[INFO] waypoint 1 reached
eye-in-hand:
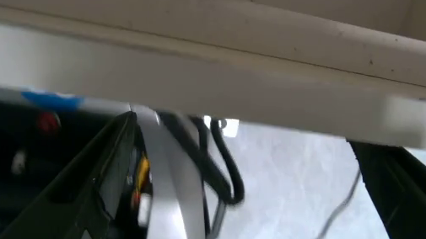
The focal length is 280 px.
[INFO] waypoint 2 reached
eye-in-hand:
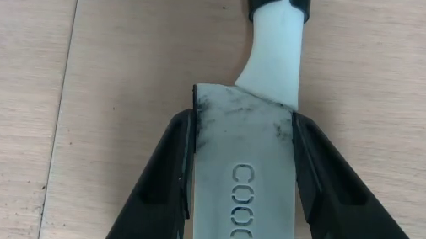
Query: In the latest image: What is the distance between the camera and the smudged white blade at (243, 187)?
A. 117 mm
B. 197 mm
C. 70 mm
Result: A.
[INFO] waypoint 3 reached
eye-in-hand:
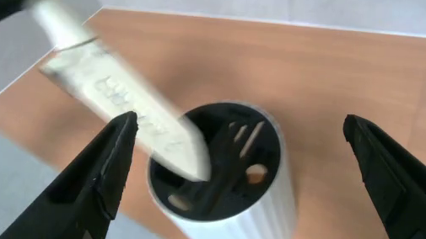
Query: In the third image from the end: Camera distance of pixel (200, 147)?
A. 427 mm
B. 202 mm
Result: A.
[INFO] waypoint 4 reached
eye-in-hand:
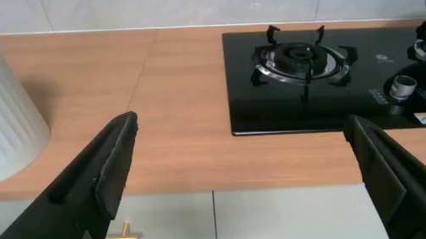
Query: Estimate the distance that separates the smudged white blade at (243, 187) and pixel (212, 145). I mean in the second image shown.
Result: 22 mm
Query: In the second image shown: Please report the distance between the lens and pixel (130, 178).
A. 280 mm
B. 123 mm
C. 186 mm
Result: B.
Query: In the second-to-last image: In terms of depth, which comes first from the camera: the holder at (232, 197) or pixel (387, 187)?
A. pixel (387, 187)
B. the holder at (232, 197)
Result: A.
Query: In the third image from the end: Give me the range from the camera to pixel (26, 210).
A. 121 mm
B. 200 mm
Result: A.
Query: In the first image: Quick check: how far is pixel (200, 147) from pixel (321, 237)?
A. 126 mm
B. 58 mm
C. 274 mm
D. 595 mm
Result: D.
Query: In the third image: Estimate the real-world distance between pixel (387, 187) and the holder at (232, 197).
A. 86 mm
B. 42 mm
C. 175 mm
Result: C.
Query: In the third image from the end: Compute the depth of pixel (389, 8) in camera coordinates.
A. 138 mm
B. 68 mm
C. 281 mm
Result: A.
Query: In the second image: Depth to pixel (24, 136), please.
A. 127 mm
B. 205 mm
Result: A.
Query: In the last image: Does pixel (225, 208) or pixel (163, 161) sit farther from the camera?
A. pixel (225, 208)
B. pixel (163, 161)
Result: A.
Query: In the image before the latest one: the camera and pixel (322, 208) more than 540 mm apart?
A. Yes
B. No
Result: B.
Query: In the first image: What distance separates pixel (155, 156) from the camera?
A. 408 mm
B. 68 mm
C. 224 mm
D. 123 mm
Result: A.
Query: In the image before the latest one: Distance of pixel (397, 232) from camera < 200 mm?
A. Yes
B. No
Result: A.
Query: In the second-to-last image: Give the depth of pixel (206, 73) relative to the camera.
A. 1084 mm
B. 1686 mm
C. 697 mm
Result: C.
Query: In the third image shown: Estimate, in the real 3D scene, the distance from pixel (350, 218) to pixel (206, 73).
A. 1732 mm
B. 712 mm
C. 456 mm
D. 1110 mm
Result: C.
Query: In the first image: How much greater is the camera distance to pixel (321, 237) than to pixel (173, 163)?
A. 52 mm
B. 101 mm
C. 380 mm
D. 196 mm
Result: C.
